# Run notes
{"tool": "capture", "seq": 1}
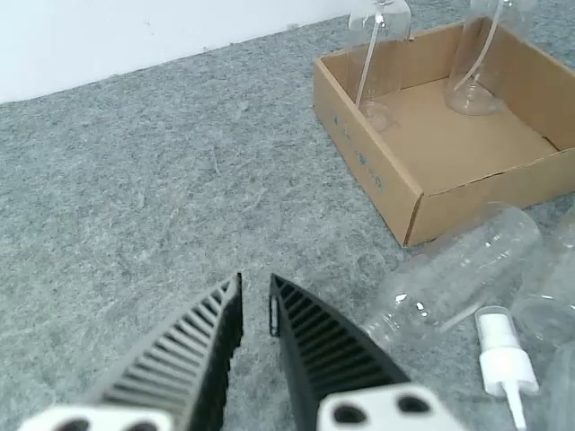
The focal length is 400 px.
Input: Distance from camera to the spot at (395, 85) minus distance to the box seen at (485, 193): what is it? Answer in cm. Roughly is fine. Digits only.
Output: 13
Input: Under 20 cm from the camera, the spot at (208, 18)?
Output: Nope.
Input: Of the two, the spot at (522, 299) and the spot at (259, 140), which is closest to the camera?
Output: spot at (522, 299)
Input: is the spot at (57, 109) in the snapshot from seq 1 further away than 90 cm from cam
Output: Nope.
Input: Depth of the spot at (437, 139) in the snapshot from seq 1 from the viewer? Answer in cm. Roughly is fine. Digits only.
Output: 35
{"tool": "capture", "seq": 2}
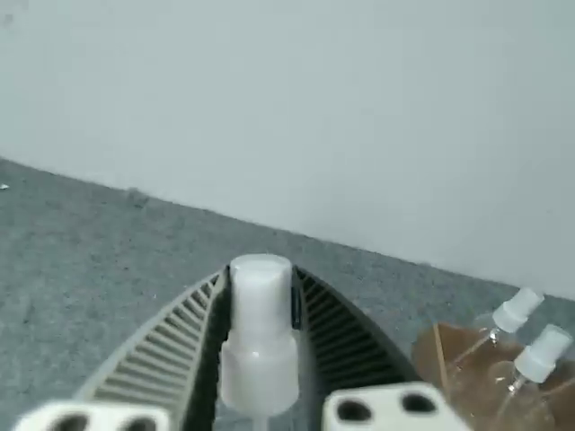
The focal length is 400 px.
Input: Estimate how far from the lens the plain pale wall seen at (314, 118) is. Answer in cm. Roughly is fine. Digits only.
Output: 44
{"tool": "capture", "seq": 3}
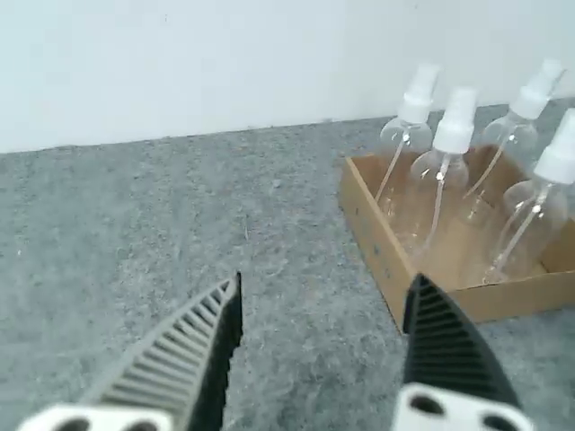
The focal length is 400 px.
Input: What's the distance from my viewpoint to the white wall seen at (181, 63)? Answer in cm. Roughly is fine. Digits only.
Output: 39
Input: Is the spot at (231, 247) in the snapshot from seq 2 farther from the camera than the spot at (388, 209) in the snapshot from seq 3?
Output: Yep.
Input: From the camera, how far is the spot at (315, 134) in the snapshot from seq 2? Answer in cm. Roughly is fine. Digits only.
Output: 45
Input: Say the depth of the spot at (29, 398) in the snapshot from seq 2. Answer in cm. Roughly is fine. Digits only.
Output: 30
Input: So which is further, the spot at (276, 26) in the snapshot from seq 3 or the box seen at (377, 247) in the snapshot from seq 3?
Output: spot at (276, 26) in the snapshot from seq 3
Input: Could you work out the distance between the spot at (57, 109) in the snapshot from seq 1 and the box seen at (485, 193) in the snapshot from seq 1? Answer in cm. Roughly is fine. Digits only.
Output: 39
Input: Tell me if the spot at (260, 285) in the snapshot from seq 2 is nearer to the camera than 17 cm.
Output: Yep.
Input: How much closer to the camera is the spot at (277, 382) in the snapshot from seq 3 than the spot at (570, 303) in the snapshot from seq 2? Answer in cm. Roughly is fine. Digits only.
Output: 30
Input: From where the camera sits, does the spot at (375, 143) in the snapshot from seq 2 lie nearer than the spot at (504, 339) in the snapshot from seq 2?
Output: Nope.
